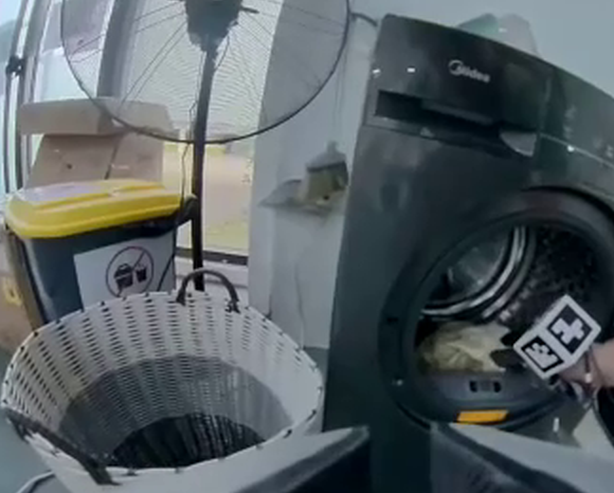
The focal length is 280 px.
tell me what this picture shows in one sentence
a dark front-loading washing machine stands open with some pale cloth inside, next to a white and grey woven basket, a standing fan and a bin with a yellow lid.
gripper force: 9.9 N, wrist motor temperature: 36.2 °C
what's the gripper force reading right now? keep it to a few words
9.9 N
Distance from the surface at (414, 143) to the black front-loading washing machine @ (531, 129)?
14.2 centimetres.
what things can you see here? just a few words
washing machine, woven basket, fan, yellow-lidded bin, cardboard box
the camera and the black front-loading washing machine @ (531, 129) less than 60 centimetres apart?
Yep.
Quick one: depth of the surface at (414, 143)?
29.1 centimetres.
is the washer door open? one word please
yes
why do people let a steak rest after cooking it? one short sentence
resting helps the meat hold onto its juices when you cut it.
